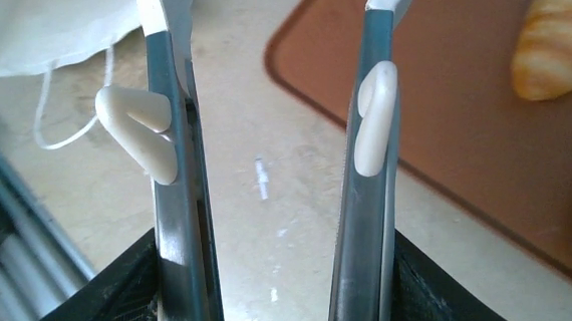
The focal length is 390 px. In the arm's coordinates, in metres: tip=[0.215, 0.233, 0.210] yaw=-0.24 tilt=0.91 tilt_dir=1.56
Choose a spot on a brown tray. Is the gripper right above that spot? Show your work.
Brown tray: pixel (507, 154)
Going straight down, the gripper lands at: (356, 262)
Error right in the picture ≈ 0.108 m
Error up in the picture ≈ 0.067 m
Picture right, in the arm's axes = (cos(yaw), sin(yaw)) = (cos(-0.24), sin(-0.24)) = (0.971, -0.238)
Picture up, in the arm's axes = (-sin(yaw), cos(yaw)) = (0.238, 0.971)
Move = error right · picture right + error up · picture up = 0.108 · (0.971, -0.238) + 0.067 · (0.238, 0.971) = (0.121, 0.039) m
Goal = tip + move = (0.215, 0.233) + (0.121, 0.039) = (0.336, 0.272) m
Length of the move = √(0.121² + 0.039²) = 0.127 m
Lined up (within 0.02 m)? 0.127 ≥ 0.02, so no
